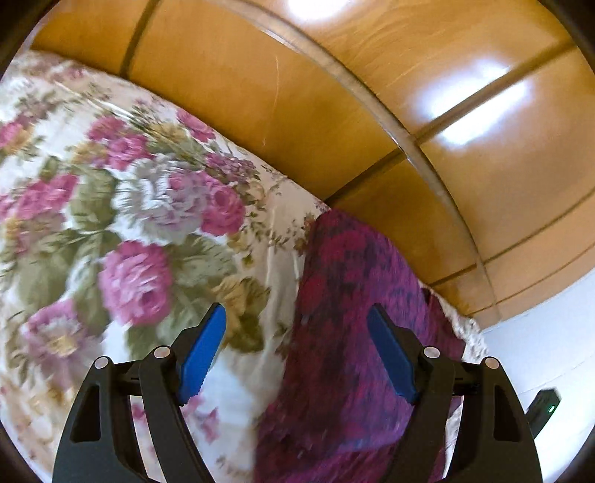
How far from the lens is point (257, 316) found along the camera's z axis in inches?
6.64

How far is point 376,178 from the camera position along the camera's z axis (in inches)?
11.81

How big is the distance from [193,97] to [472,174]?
1.329 feet

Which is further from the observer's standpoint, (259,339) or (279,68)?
(279,68)

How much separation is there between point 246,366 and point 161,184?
152 millimetres

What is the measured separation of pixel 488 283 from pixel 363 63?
65.3cm

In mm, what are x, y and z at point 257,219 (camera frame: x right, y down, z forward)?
(-37, -26, 211)

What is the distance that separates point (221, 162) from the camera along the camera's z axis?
215mm

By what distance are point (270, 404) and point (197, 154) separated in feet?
0.755

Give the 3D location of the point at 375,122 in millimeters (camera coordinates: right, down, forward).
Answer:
(94, -150, 235)

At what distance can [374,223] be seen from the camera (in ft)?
1.212

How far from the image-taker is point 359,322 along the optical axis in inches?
6.20

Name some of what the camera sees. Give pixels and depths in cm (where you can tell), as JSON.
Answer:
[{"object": "bedspread", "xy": [130, 230], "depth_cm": 12.5}, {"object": "garment", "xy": [345, 326]}, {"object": "white wall", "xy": [539, 352]}]

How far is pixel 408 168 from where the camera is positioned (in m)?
0.278

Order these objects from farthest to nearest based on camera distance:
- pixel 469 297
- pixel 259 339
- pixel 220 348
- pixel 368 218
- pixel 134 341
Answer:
1. pixel 469 297
2. pixel 368 218
3. pixel 259 339
4. pixel 220 348
5. pixel 134 341

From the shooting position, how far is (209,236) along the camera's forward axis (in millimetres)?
167

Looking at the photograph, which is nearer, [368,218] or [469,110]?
[469,110]

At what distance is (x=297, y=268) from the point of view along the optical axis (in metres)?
0.219
